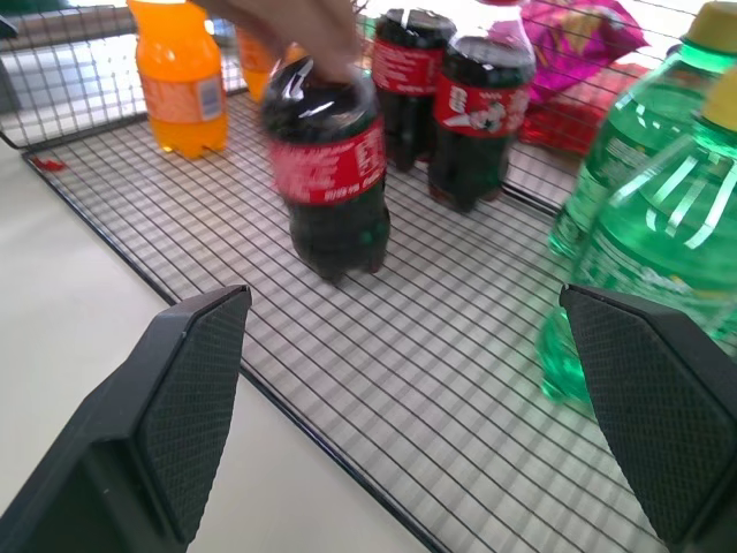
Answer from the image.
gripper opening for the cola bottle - 61 millimetres.
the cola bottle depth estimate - 229 millimetres.
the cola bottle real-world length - 123 millimetres.
